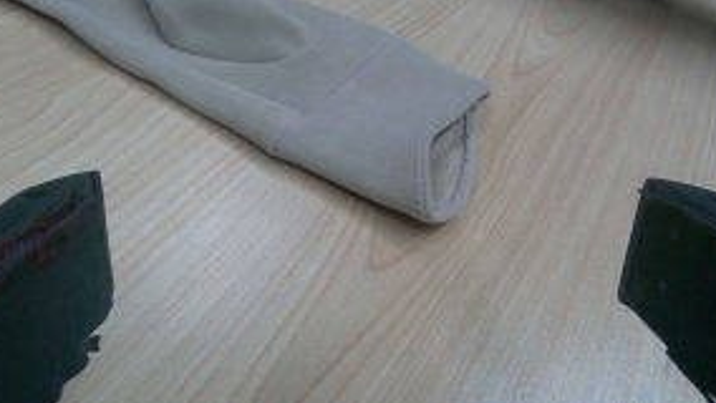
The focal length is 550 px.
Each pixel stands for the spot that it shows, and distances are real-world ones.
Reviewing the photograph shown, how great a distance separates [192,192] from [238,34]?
7.6 cm

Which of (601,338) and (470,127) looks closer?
(601,338)

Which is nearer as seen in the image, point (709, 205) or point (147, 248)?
point (709, 205)

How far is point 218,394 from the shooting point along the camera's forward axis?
130 millimetres

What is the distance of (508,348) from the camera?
0.151 m

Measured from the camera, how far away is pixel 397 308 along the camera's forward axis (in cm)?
15.4

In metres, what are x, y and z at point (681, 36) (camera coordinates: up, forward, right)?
(0.085, 0.290, 0.166)

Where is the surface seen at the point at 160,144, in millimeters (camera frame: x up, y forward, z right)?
(19, 182, -68)

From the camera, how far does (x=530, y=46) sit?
0.261 meters

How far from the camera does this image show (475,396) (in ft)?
0.462

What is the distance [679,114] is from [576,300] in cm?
12.3

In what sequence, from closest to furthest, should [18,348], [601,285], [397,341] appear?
[18,348] < [397,341] < [601,285]

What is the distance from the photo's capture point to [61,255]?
75mm

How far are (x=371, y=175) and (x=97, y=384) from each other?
0.097 meters

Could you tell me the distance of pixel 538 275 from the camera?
0.170 metres

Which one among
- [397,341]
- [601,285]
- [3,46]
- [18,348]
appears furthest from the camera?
[3,46]

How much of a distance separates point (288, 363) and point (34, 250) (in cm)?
8.1

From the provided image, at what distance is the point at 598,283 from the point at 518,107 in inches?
3.31

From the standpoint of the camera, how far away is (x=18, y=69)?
0.197m

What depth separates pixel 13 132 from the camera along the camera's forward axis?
175 millimetres

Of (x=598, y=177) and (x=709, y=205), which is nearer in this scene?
(x=709, y=205)

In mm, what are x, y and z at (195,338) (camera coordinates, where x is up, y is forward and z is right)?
(-35, 138, -42)
